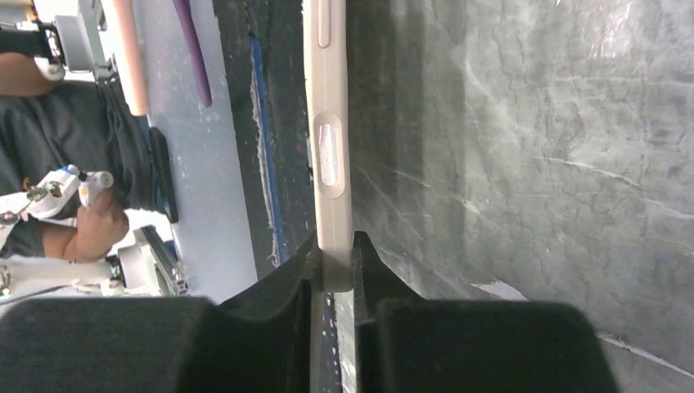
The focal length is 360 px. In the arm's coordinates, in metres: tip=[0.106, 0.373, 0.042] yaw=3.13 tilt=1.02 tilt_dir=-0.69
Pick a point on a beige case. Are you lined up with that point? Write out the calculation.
Beige case: at (328, 157)
Spot straight below the gripper: (393, 222)
Gap right in the image ≈ 0.020 m (measured parallel to the ground, though from here the point appears left of the landing spot)
Gap up in the image ≈ 0.040 m
Image right, in the arm's axes = (cos(yaw), sin(yaw)) = (cos(3.13), sin(3.13)) = (-1.000, 0.012)
Image up, in the arm's axes = (-sin(yaw), cos(yaw)) = (-0.012, -1.000)
Move = gap right × image right + gap up × image up = 0.020 × (-1.000, 0.012) + 0.040 × (-0.012, -1.000) = (-0.020, -0.040) m
Goal = tip + move = (0.106, 0.373) + (-0.020, -0.040) = (0.086, 0.333) m
Distance to move = √((-0.020)² + (-0.040)²) = 0.045 m
Lined up (within 0.02 m)? 0.045 ≥ 0.02, so no
